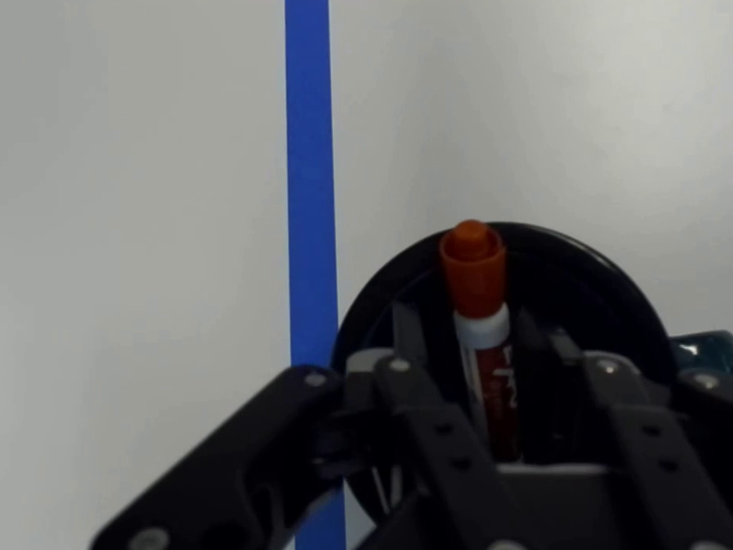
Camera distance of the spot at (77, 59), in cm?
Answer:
33
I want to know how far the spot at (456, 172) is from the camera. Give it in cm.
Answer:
28
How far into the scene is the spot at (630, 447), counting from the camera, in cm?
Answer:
9
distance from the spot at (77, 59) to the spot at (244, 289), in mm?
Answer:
171
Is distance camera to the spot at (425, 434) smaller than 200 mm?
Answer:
yes
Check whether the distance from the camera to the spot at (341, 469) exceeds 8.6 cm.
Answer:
yes
